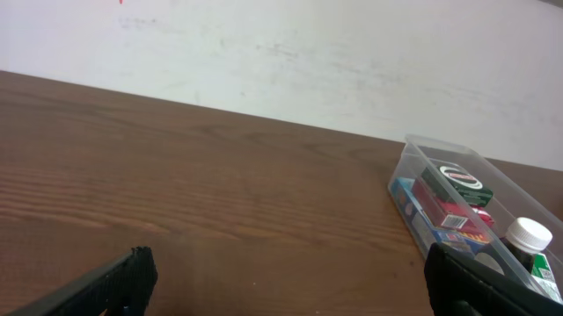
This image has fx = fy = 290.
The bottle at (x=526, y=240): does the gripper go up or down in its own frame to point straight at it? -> down
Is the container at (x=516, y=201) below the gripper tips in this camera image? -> no
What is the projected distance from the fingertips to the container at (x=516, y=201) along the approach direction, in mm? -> 245 millimetres
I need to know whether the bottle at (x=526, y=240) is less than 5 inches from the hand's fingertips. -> no
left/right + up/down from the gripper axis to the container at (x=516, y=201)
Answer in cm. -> right by 31.3 centimetres; down by 14.6 centimetres
